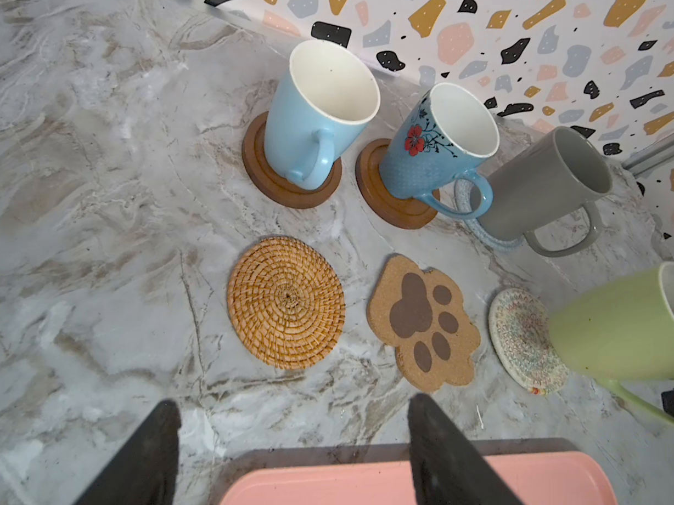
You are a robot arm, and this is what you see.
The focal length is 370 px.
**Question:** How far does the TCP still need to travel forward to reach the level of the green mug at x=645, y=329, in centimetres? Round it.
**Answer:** 16 centimetres

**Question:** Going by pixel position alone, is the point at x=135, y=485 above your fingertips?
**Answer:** No

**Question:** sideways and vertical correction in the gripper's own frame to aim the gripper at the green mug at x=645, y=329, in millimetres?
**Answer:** Right by 278 millimetres, down by 124 millimetres

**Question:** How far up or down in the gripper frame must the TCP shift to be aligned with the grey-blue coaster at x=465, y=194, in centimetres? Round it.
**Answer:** Down by 11 centimetres

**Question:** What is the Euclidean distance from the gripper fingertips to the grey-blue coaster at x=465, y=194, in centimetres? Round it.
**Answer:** 43 centimetres

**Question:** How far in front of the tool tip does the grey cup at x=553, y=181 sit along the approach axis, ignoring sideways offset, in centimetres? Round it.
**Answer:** 28 centimetres

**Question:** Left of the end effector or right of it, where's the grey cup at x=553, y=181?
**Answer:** Right

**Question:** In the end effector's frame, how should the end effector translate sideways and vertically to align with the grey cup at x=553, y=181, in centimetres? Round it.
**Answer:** Right by 26 centimetres, down by 6 centimetres

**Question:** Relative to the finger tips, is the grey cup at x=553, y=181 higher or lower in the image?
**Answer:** Higher

